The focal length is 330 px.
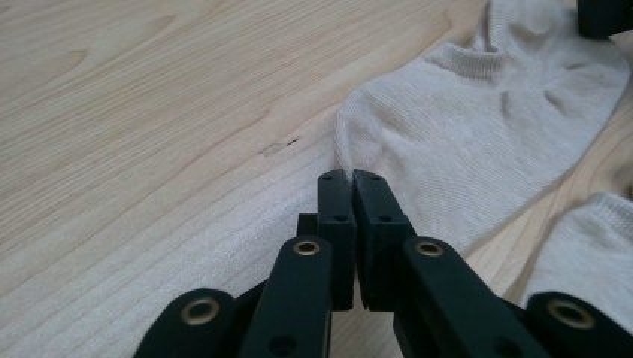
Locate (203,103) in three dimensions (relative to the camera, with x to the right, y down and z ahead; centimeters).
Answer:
(-5.3, -3.5, 15.0)

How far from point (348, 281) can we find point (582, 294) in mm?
71

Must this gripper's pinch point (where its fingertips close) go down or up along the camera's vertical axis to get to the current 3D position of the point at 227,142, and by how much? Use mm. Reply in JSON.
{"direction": "up", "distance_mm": 23}

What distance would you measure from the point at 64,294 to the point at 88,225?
2.4 cm

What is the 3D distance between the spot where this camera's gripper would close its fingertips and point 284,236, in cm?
2.6

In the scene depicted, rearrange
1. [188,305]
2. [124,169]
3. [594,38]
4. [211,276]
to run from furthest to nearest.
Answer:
[594,38]
[124,169]
[211,276]
[188,305]

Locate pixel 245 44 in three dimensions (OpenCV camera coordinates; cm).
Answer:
(-3.8, -7.3, 17.5)

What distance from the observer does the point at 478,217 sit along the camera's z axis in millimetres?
125

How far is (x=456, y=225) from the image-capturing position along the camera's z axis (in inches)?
4.31

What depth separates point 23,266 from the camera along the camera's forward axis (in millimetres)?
108

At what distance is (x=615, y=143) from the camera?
148 mm

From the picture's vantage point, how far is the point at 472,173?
13.5cm

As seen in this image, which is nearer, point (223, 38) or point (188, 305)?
point (188, 305)

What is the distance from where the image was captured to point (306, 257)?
0.069 metres

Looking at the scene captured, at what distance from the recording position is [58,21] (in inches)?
7.00

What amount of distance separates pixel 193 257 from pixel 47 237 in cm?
5.3

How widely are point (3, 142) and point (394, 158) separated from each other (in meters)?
0.160

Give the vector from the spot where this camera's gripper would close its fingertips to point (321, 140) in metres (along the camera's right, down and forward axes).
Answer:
(-0.007, -0.024, 0.026)

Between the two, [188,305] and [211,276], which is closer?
[188,305]

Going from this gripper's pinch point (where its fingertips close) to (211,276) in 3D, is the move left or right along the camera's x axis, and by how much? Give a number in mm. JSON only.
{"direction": "left", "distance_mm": 45}

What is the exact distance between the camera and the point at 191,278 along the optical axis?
10.9 centimetres

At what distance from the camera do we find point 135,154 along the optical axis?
134 mm

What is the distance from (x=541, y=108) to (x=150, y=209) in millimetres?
177

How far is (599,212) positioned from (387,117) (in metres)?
0.084

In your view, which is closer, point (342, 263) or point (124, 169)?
point (342, 263)

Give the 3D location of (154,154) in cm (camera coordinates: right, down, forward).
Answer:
(-6.8, -1.0, 13.5)

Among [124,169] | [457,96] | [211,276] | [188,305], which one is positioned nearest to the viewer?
[188,305]
